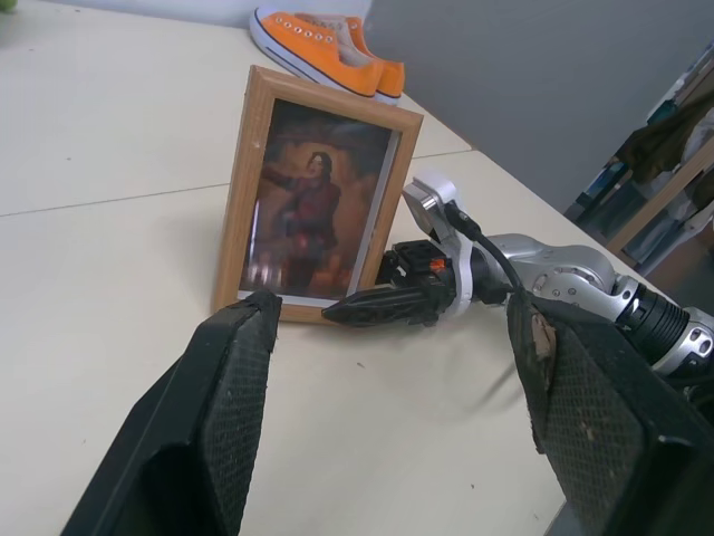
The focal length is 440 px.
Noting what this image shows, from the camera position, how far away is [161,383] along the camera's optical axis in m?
0.068

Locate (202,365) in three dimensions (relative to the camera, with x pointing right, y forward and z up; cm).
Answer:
(-2.4, 6.8, -1.5)

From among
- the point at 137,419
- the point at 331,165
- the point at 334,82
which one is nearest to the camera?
the point at 137,419

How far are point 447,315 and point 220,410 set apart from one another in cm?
28.4

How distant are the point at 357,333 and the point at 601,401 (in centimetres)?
27.6

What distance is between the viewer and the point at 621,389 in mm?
63

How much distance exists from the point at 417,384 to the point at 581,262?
0.148m

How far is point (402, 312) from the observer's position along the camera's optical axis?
321 mm

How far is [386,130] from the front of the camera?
0.896 feet

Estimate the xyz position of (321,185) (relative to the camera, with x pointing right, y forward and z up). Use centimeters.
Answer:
(-2.1, 27.8, 5.4)

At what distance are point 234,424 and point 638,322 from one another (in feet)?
1.068

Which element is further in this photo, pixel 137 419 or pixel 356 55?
pixel 356 55

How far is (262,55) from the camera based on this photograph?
2.139ft

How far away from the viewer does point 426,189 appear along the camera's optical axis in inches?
11.99

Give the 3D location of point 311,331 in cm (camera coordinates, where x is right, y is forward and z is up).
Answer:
(-3.2, 32.2, -4.4)

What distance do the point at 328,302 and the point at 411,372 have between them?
8.2 cm

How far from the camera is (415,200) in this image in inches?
12.08

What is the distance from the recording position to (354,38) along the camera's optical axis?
0.648 m

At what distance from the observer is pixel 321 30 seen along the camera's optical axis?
641mm

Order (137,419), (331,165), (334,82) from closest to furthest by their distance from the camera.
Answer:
(137,419), (331,165), (334,82)

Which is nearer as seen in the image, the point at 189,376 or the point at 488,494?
the point at 189,376

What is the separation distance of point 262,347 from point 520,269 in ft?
0.904

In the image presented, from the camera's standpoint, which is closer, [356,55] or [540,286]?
[540,286]
